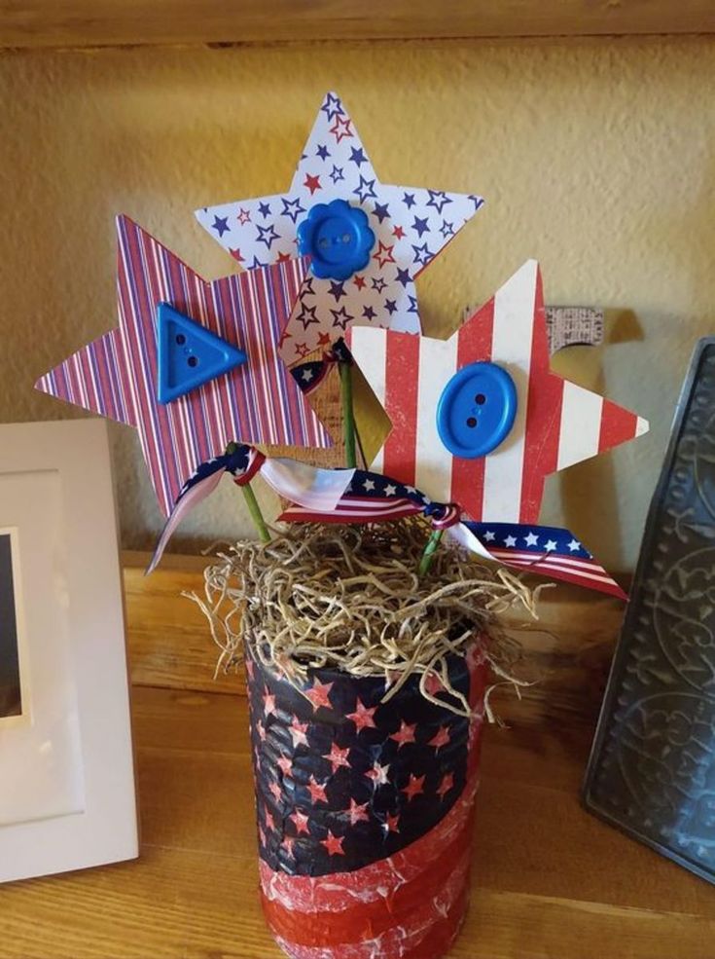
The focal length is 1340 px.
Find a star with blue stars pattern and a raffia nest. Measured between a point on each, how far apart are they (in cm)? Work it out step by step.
Star with blue stars pattern: pixel (387, 223), depth ~ 46.8 cm
Raffia nest: pixel (359, 604), depth ~ 44.2 cm
Gap across the image ~ 13.1 cm
Depth gap = 46.8 - 44.2 = 2.6 cm
Total distance = sqrt(gap across the image**2 + depth gap**2) = sqrt(13.1**2 + 2.6**2) = 13.4 cm
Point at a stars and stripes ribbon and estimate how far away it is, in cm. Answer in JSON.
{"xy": [468, 534], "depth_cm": 43.7}
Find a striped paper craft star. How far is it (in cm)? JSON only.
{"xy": [208, 403], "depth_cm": 44.5}
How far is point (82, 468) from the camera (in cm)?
50.3
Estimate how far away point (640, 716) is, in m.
0.542
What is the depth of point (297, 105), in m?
0.563
